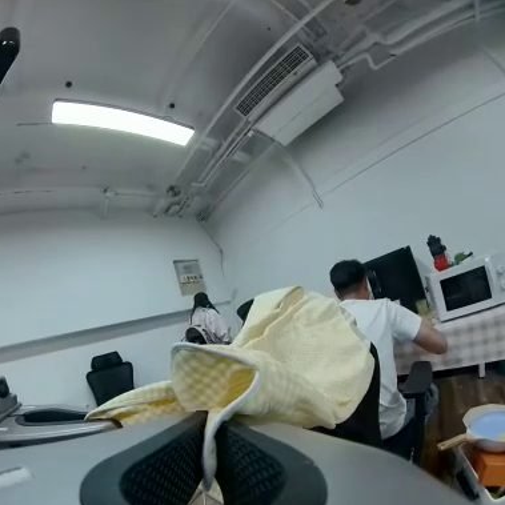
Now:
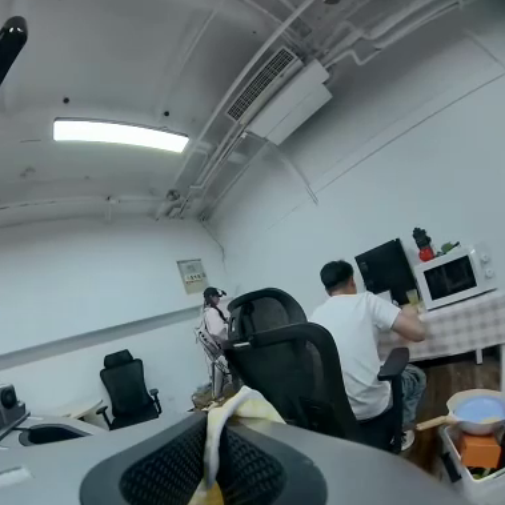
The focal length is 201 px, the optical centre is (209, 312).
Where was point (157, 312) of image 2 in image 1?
[151, 313]
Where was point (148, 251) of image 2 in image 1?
[144, 248]
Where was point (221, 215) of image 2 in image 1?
[221, 215]
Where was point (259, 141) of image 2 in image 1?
[265, 141]
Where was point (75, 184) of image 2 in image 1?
[71, 174]
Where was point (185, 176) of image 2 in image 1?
[187, 172]
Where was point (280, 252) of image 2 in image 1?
[281, 256]
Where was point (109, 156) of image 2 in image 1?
[110, 146]
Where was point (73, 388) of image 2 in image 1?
[58, 390]
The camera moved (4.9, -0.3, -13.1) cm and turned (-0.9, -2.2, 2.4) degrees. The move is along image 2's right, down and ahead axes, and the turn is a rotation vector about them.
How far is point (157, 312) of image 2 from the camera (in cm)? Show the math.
Match in image 1: (151, 313)
Lens distortion: small
With the camera's turn undone = (151, 313) rotated by (0.9, 2.2, -2.4) degrees = (159, 312)
Shift in x = 159 - 157 = 2 px, too small to triangulate
Depth ≈ 274.6 cm
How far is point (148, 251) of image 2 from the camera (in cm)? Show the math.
Match in image 1: (144, 248)
Lens distortion: small
With the camera's turn undone = (144, 248) rotated by (0.9, 2.2, -2.4) degrees = (149, 248)
Shift in y = 248 - 251 = -3 px, too small to triangulate
Depth ≈ 286.8 cm
